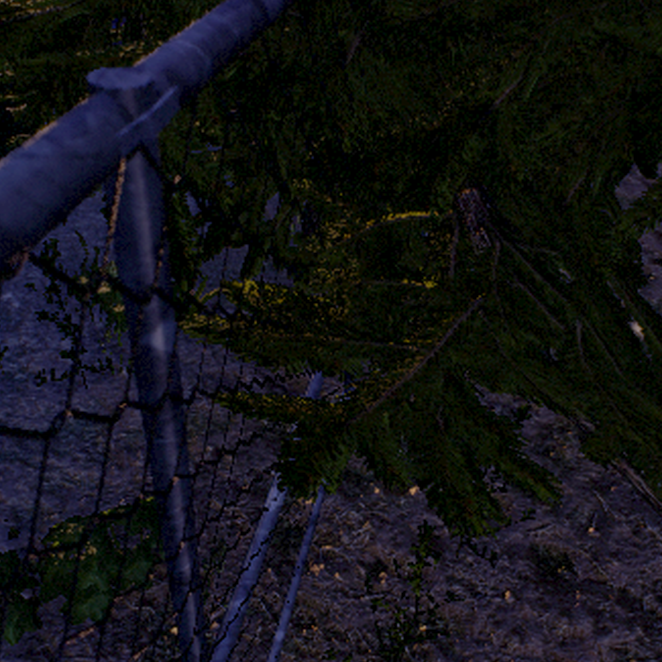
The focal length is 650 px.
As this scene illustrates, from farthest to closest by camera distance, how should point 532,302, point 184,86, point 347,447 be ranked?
1. point 532,302
2. point 347,447
3. point 184,86

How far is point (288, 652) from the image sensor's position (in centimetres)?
228

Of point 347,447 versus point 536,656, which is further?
point 536,656

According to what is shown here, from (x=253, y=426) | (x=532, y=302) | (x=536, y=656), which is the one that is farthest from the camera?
(x=253, y=426)

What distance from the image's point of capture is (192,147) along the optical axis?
2351mm

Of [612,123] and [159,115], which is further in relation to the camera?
[612,123]

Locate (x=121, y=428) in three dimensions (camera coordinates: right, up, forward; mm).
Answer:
(-997, -482, 3072)

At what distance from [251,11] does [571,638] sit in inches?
100

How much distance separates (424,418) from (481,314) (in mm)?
381

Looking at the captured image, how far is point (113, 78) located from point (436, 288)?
95 cm

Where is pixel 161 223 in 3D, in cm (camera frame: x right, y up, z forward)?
(-13, 8, 52)

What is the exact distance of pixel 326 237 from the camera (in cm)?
133

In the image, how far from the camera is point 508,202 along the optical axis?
1599mm

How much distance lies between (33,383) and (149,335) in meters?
2.95

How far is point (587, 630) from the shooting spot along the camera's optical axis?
8.05ft

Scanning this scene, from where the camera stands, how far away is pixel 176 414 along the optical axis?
0.63 m

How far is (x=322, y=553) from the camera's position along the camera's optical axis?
264 cm

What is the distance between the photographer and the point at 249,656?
225 cm

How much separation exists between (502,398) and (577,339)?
7.35 ft

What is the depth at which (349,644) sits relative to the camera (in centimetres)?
232

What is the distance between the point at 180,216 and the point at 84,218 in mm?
2307

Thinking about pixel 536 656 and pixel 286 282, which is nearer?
pixel 536 656

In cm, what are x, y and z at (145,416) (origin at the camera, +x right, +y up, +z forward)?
(-18, -9, 62)
